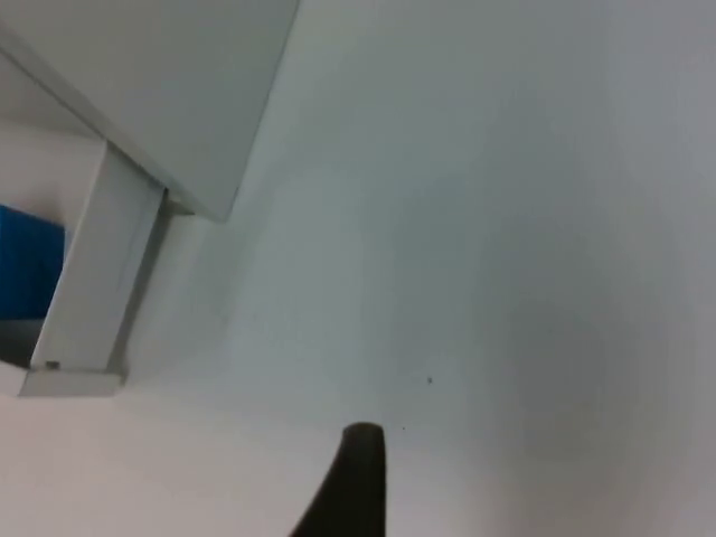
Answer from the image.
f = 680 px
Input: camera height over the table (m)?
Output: 0.348
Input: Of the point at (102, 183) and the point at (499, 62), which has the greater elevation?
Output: point at (102, 183)
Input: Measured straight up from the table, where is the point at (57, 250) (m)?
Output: 0.029
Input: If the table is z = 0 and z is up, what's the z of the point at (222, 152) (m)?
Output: 0.036
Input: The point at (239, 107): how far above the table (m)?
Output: 0.035
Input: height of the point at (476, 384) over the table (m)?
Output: 0.000
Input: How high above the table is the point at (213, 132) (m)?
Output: 0.052
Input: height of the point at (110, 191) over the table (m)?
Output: 0.078
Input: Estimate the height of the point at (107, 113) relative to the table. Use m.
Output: 0.131
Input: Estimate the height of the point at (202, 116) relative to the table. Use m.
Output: 0.067
